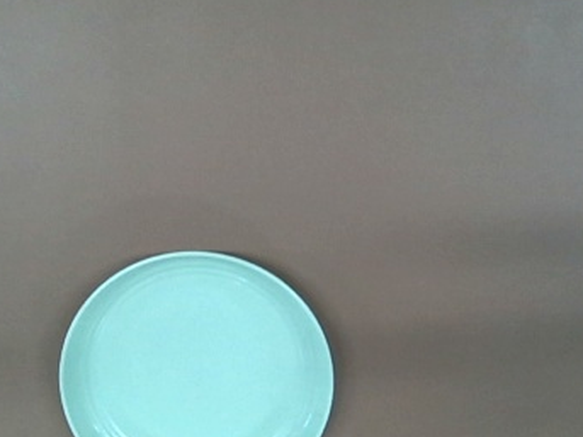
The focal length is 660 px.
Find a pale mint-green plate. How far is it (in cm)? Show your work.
Position in the image: (198, 378)
Edge pixels: (60, 380), (332, 380)
Span in the image = 332 - 60 = 272 px
Physical span ≈ 19.8 cm
Distance from the camera = focal length × physical span / span in the image = 660 × 19.8 / 272 = 48.0 cm
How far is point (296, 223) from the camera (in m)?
0.474
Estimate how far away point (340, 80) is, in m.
0.452
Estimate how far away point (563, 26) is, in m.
0.442
